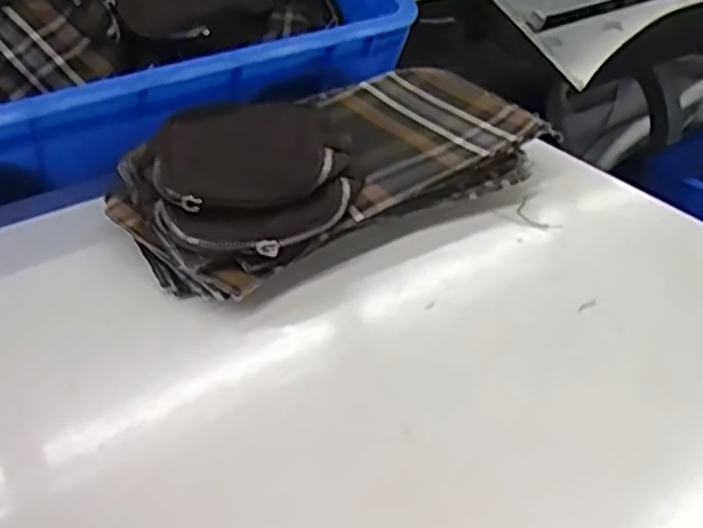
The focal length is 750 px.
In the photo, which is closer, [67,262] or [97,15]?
[67,262]

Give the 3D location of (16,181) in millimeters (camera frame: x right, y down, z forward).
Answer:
(-248, -61, 560)

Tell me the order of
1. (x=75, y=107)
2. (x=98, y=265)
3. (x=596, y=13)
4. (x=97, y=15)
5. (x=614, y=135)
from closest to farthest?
(x=98, y=265) < (x=75, y=107) < (x=97, y=15) < (x=596, y=13) < (x=614, y=135)

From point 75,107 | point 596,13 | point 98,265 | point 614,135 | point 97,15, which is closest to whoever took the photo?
point 98,265

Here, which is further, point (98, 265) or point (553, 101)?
point (553, 101)

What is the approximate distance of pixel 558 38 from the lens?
3.243 feet

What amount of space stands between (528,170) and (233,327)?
245mm

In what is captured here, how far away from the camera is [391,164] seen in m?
0.531

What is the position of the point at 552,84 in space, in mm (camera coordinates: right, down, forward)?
(383, -343, 1420)

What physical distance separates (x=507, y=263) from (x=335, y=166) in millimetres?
131

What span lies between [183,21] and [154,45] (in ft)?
0.105

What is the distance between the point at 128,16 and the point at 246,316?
31.9 centimetres

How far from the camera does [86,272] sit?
19.00 inches

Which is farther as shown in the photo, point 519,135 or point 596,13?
point 596,13

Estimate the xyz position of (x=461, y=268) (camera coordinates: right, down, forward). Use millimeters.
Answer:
(70, 3, 477)

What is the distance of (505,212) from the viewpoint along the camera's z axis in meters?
0.531

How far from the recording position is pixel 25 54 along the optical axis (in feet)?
2.083

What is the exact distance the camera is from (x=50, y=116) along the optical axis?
531 millimetres

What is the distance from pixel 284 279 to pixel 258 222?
3.8cm

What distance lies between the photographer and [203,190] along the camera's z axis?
0.476m

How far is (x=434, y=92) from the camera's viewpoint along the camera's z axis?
60.4 cm

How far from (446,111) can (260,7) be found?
0.698 ft

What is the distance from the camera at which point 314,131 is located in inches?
21.04
